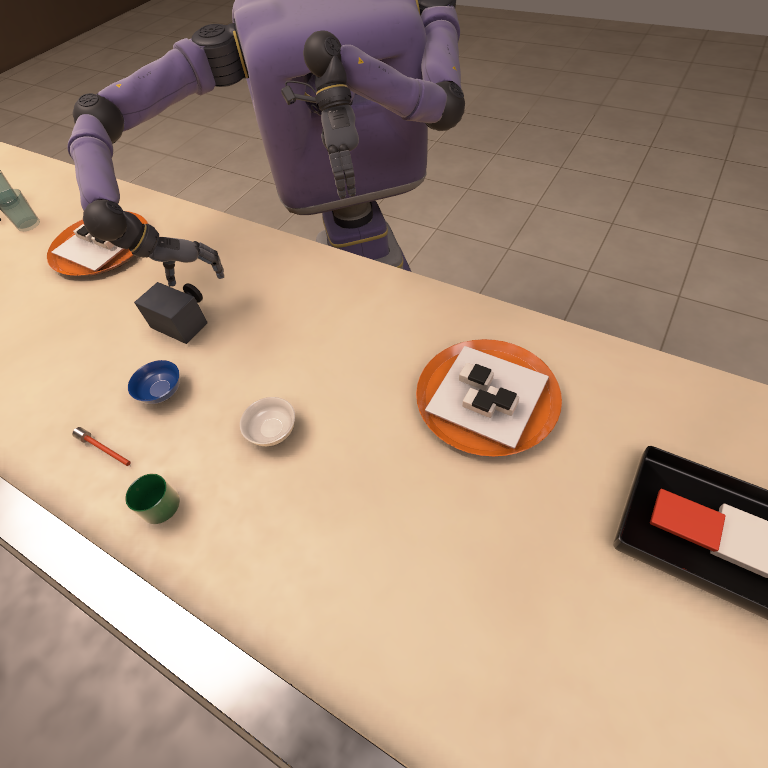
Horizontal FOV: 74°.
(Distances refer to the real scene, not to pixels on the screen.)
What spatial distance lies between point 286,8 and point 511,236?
172.5cm

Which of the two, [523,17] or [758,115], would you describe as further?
[523,17]

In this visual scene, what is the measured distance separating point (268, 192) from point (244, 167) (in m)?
0.36

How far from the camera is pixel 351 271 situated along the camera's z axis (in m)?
1.18

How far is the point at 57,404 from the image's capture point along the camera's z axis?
3.322ft

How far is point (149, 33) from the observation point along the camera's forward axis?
15.803 ft

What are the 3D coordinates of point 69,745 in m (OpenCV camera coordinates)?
(-0.409, 0.470, 0.658)

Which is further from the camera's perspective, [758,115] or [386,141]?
[758,115]

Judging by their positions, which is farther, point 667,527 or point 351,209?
point 351,209

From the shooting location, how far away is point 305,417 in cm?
94.4

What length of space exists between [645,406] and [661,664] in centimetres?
41.5

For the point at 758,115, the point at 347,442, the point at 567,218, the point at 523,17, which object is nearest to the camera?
the point at 347,442

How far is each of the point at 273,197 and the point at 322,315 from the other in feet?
7.15

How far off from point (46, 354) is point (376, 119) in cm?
93.4

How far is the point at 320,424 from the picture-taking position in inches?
36.68

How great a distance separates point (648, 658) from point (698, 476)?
29.6 centimetres

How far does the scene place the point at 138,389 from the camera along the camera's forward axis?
3.273 feet

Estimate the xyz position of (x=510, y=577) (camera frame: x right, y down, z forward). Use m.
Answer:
(0.186, 0.284, 0.744)

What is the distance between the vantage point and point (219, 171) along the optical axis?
10.546 ft

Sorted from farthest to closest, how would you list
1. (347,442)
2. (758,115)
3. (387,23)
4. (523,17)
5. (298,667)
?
(523,17)
(758,115)
(387,23)
(347,442)
(298,667)

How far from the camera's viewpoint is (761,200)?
260.0 cm

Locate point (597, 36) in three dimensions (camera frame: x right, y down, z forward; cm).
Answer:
(166.3, -270.7, 394.2)

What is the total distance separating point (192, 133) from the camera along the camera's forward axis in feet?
11.64
